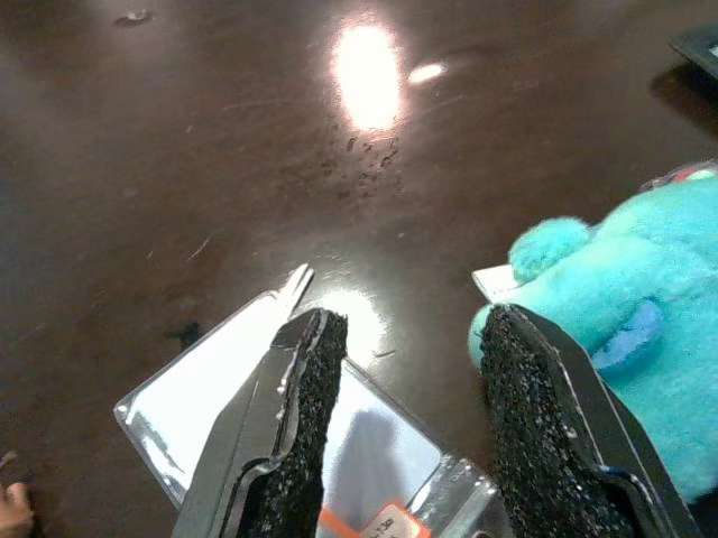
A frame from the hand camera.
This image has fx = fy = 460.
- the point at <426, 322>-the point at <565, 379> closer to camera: point at <565, 379>
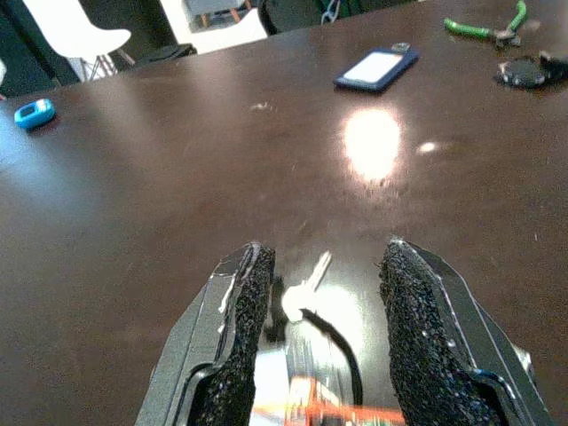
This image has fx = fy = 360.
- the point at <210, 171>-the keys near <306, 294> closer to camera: keys near <306, 294>
